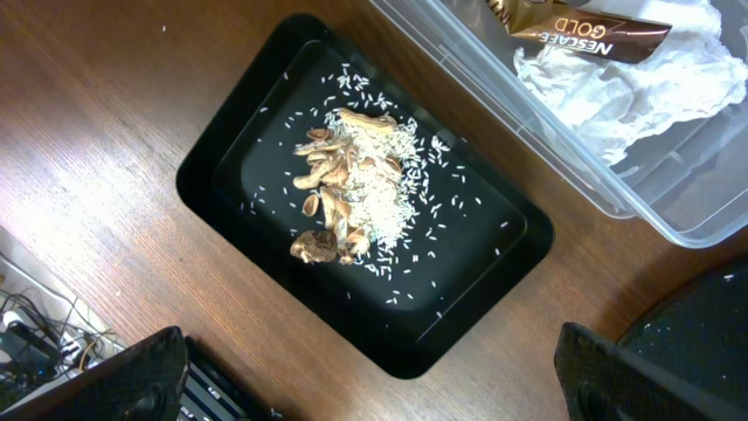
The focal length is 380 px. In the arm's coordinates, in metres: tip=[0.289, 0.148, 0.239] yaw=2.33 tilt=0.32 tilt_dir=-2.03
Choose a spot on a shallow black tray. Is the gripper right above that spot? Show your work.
Shallow black tray: pixel (240, 161)
Going straight down, the gripper lands at: (406, 208)
Offset right in the picture ≈ -0.152 m
Offset up in the picture ≈ 0.038 m
Picture right, in the arm's axes = (cos(yaw), sin(yaw)) = (cos(2.33), sin(2.33)) = (-0.688, 0.725)
Picture up, in the arm's axes = (-sin(yaw), cos(yaw)) = (-0.725, -0.688)
Move = offset right * picture right + offset up * picture up = -0.152 * (-0.688, 0.725) + 0.038 * (-0.725, -0.688) = (0.077, -0.136) m
Goal = tip + move = (0.289, 0.148) + (0.077, -0.136) = (0.366, 0.012) m
Length of the move = sqrt(0.077^2 + (-0.136)^2) = 0.156 m
Lined up (within 0.02 m)? 0.156 >= 0.02, so no
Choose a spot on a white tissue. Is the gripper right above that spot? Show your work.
White tissue: pixel (620, 101)
Going straight down, the gripper lands at: (406, 208)
Offset right in the picture ≈ 0.161 m
Offset up in the picture ≈ 0.090 m
Picture right, in the arm's axes = (cos(yaw), sin(yaw)) = (cos(2.33), sin(2.33)) = (-0.688, 0.725)
Picture up, in the arm's axes = (-sin(yaw), cos(yaw)) = (-0.725, -0.688)
Move = offset right * picture right + offset up * picture up = 0.161 * (-0.688, 0.725) + 0.090 * (-0.725, -0.688) = (-0.176, 0.055) m
Goal = tip + move = (0.289, 0.148) + (-0.176, 0.055) = (0.113, 0.203) m
Length of the move = sqrt((-0.176)^2 + 0.055^2) = 0.184 m
Lined up (within 0.02 m)? 0.184 >= 0.02, so no
